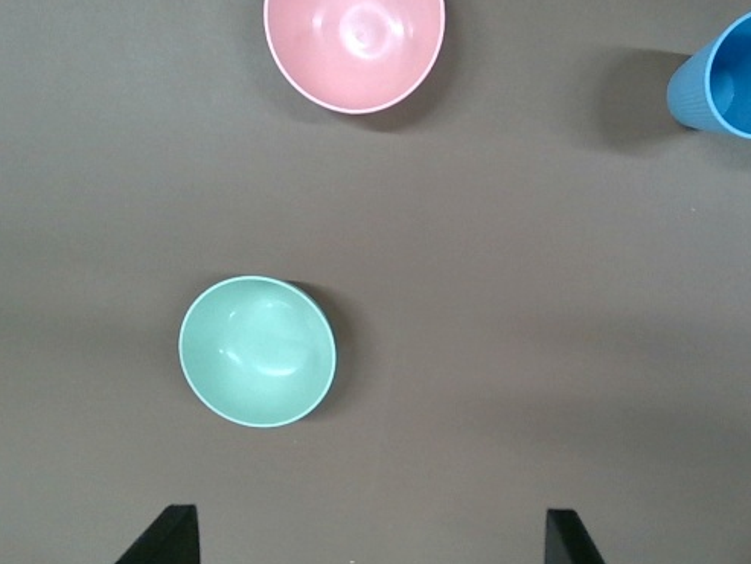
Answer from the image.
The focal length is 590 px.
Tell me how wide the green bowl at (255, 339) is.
~13.9 cm
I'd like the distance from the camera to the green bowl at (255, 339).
~55.2 cm
